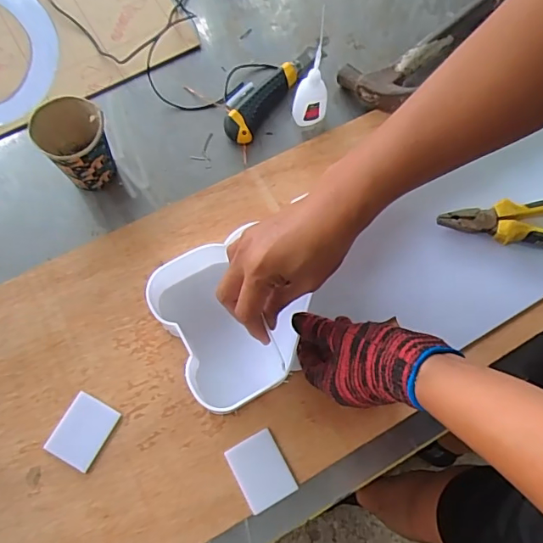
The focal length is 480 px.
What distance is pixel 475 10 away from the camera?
678 mm

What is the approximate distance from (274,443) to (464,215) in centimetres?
32.9

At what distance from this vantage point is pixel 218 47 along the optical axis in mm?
655

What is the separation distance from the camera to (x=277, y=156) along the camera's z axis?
59.2cm

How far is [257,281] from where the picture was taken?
0.386m

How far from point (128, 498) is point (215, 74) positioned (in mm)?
524

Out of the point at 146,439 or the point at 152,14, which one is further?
the point at 152,14

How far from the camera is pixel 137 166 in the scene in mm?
600

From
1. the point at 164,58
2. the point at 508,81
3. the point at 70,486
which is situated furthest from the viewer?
the point at 164,58

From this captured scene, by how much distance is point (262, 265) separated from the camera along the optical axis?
1.249 feet

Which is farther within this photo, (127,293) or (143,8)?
(143,8)

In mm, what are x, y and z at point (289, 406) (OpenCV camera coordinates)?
(19, 139, 494)

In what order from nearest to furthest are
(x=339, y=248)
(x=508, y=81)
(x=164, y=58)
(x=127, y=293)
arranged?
(x=508, y=81) → (x=339, y=248) → (x=127, y=293) → (x=164, y=58)

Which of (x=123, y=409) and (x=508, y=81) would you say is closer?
(x=508, y=81)

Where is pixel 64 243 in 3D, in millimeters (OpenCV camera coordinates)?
(-247, -34, 571)

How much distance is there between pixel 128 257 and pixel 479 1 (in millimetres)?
601

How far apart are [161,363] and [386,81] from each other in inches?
17.14

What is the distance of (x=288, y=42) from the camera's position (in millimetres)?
671

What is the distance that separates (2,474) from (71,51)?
20.73 inches

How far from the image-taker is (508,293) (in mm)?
545

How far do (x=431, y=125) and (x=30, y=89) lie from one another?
0.534 metres

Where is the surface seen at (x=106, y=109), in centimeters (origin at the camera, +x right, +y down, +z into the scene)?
(-21.6, -21.3, 62.9)

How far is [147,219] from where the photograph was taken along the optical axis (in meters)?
0.561
